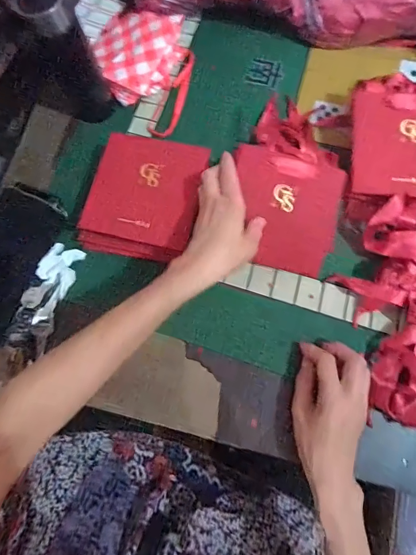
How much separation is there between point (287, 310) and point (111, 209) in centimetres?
25.7

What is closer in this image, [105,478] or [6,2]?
[6,2]

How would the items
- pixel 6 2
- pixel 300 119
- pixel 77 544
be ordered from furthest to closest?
pixel 300 119, pixel 77 544, pixel 6 2

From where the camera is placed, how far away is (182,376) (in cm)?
50.0

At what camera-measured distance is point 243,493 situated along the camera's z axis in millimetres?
577

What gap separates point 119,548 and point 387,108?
2.015 feet

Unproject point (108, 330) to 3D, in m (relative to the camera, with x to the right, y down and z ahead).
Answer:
(-0.096, 0.046, 0.388)

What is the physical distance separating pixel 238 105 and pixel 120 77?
19.3cm

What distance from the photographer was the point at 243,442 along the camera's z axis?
0.490 metres

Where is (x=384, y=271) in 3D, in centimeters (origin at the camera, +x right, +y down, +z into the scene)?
(21.7, -1.4, 48.5)

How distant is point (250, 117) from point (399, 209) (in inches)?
10.20

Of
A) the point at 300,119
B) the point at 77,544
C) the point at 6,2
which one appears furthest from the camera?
the point at 300,119

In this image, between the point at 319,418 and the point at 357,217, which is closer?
the point at 319,418

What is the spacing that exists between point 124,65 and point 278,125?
253 mm

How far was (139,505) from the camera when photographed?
54.1cm

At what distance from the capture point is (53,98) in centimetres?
50.7

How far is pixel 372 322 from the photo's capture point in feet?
1.615

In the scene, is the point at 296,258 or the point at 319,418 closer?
the point at 319,418

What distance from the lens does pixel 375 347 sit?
48.7cm

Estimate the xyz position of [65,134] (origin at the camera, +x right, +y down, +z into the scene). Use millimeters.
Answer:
(-219, -222, 548)

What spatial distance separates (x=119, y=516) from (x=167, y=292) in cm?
29.3

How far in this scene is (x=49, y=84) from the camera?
1.609 feet

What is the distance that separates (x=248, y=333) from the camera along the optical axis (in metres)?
0.510
